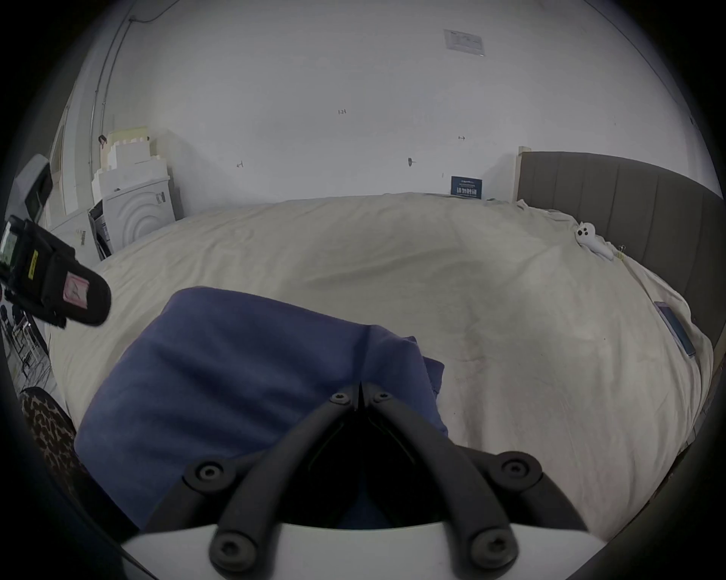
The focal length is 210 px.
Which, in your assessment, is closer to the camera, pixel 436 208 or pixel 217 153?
pixel 436 208

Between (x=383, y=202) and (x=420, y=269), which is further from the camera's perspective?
(x=383, y=202)

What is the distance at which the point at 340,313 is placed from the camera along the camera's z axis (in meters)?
0.196

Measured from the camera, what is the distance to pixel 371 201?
73.4 cm

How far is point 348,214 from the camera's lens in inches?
21.45

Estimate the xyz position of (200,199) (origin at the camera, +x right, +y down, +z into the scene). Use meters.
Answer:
(-1.119, -0.625, 1.115)

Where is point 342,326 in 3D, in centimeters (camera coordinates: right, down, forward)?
(-1.4, 2.5, 14.7)

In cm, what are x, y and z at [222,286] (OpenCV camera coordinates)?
(-18.8, -0.6, 24.6)

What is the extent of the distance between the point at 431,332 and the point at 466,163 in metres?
1.113

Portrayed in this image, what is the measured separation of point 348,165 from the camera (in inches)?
38.55

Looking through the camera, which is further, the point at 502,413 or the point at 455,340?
the point at 455,340

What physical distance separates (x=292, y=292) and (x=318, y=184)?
3.292 feet

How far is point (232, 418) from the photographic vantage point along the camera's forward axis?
105 millimetres

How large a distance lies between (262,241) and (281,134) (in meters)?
0.942

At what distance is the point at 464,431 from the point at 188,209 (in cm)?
183.0

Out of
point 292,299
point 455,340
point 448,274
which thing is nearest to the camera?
point 455,340

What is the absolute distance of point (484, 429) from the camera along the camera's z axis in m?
0.099

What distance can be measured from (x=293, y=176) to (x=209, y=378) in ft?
3.837

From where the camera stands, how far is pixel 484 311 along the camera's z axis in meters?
0.188

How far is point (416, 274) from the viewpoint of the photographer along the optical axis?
252 mm

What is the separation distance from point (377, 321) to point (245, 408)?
126mm

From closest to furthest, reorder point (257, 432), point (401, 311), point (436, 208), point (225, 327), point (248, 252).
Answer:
point (257, 432) < point (225, 327) < point (401, 311) < point (248, 252) < point (436, 208)

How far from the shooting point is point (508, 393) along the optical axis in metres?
0.115
